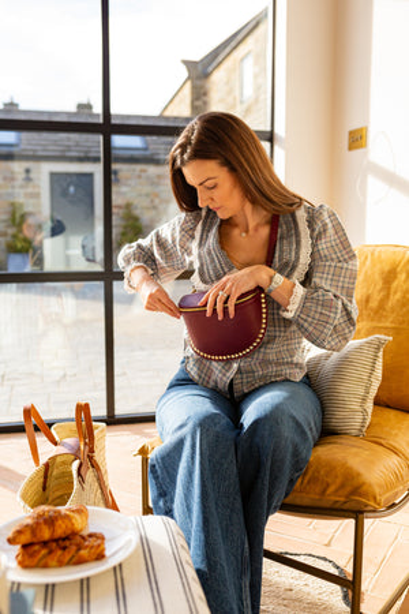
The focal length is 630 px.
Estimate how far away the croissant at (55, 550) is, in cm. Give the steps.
Edges: (16, 561), (105, 544)
True span ≈ 14.7 cm
Span in pixels = √((105 − 16)² + (561 − 544)²) = 91 px
Depth = focal length × true span ÷ span in pixels = 630 × 14.7 ÷ 91 = 101.8 cm
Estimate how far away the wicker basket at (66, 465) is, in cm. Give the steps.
Edges: (83, 402), (83, 505)
True span ≈ 25.9 cm
Span in pixels = 505 − 402 = 103 px
Depth = focal length × true span ÷ span in pixels = 630 × 25.9 ÷ 103 = 158.4 cm
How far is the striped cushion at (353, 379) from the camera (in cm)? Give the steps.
Edges: (354, 339), (353, 436)
True span ≈ 27.1 cm
Span in pixels = √((354 − 353)² + (436 − 339)²) = 97 px
Depth = focal length × true span ÷ span in pixels = 630 × 27.1 ÷ 97 = 176.0 cm
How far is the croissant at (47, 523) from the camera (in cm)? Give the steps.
Edges: (7, 537), (87, 523)
True span ≈ 13.8 cm
Span in pixels = √((87 − 7)² + (537 − 523)²) = 81 px
Depth = focal length × true span ÷ span in pixels = 630 × 13.8 ÷ 81 = 107.3 cm
